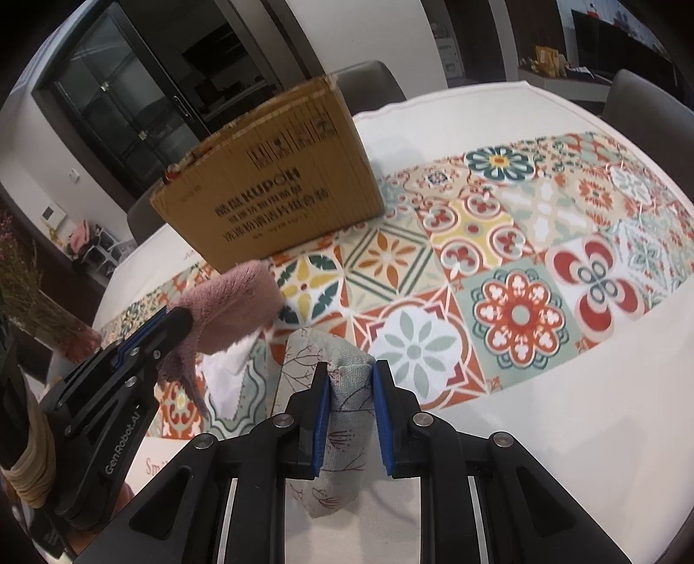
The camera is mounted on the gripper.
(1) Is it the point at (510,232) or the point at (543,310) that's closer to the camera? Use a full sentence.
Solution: Of the point at (510,232) and the point at (543,310), the shallower in depth is the point at (543,310).
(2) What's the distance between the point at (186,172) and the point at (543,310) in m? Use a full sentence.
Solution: As the crow flies, the point at (186,172) to the point at (543,310) is 0.342 m.
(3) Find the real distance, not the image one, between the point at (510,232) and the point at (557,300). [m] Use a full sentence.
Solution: The direct distance between the point at (510,232) and the point at (557,300) works out to 0.082 m.
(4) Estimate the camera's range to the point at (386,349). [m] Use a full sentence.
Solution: The point at (386,349) sits 0.209 m from the camera.
